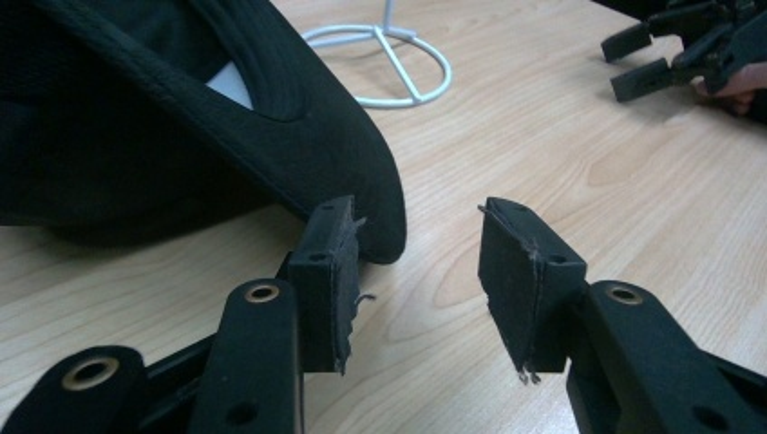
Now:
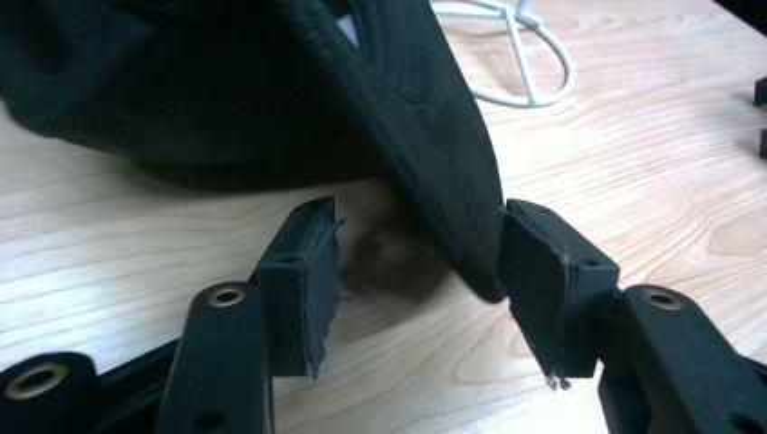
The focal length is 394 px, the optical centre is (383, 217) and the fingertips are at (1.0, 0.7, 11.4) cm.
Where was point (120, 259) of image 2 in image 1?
[58, 320]
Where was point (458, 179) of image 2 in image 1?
[351, 180]
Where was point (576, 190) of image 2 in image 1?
[468, 163]
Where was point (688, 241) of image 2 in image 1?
[570, 181]
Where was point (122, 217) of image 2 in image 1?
[52, 284]
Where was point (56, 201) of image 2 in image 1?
out of view
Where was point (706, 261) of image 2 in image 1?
[587, 193]
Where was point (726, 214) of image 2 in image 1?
[598, 153]
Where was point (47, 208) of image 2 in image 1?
out of view
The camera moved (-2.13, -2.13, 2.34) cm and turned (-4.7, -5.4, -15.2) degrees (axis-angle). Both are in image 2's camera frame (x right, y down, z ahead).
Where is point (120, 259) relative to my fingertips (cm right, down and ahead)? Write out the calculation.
Match in image 1: (58, 320)
Lens distortion: small
With the camera's turn undone = (58, 320) rotated by (4.7, 5.4, 15.2) degrees = (108, 204)
Shift in y = 204 - 259 = -55 px
Pixels from centre = 204 - 217 = -13 px
Depth = (focal length * move down - pixels from centre * move ahead) / shift = (394 * (-2.13) - (-13) * 2.34) / (-55) = (-839.22 - (-30.42)) / (-55) = -808.8 / (-55) = 14.7 cm
Right of the camera = (x - centre x) * depth / focal length = (120 - 383) * 14.7 / 394 = -9.8 cm
Down from the camera = (y - centre y) * depth / focal length = (259 - 217) * 14.7 / 394 = 1.6 cm
From the fingertips = (right, down, depth) - fingertips = (-9.8, 1.6, 14.7) - (1.0, 0.7, 11.4) = (-10.8, 0.9, 3.3) cm
Would closing now pinch that exact spot? no
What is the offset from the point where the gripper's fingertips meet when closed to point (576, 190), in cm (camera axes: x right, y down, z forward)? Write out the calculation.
Match in image 1: (468, 163)
Lens distortion: small
With the camera's turn undone = (468, 163) rotated by (4.7, 5.4, 15.2) degrees = (525, 158)
Shift in x = 525 - 576 = -51 px
Pixels from centre = 525 - 383 = 142 px
Depth = (focal length * move right - pixels from centre * move ahead) / shift = (394 * (-2.13) - 142 * 2.34) / (-51) = (-839.22 - 332.28) / (-51) = -1171.5 / (-51) = 23.0 cm
Right of the camera = (x - centre x) * depth / focal length = (576 - 383) * 23.0 / 394 = 11.3 cm
Down from the camera = (y - centre y) * depth / focal length = (190 - 217) * 23.0 / 394 = -1.6 cm
From the fingertips = (right, down, depth) - fingertips = (11.3, -1.6, 23.0) - (1.0, 0.7, 11.4) = (10.3, -2.3, 11.6) cm
Would closing now pinch that exact spot? no
